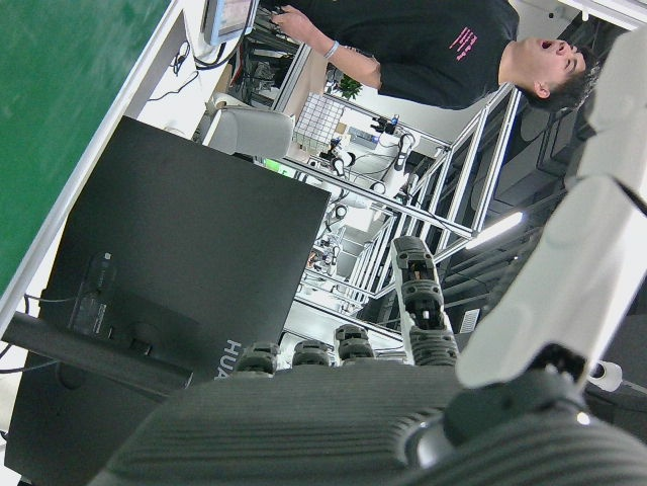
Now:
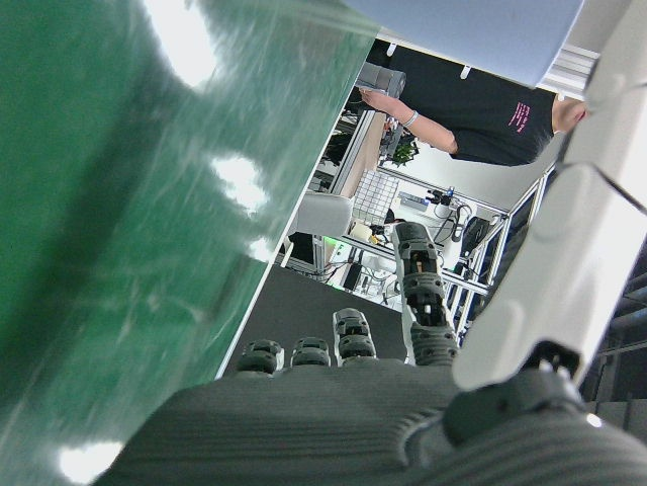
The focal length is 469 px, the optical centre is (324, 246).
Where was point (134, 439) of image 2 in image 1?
on the gripper
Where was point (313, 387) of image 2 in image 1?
on the gripper
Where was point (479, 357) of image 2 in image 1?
on the gripper
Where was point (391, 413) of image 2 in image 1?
on the gripper
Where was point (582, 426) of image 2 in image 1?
on the gripper
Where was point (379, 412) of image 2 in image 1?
on the gripper
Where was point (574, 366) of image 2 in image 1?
on the gripper
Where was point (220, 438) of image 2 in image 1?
on the gripper
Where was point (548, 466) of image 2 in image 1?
on the gripper
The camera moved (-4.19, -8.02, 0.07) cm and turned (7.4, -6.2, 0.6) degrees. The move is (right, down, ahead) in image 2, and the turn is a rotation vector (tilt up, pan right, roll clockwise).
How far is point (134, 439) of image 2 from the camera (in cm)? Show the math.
Same point in image 1: it moves with the camera, so can't triangulate
Estimated depth ~ 8.5 cm
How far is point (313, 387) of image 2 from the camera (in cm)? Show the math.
Same point in image 1: it moves with the camera, so can't triangulate
Estimated depth ~ 9.4 cm
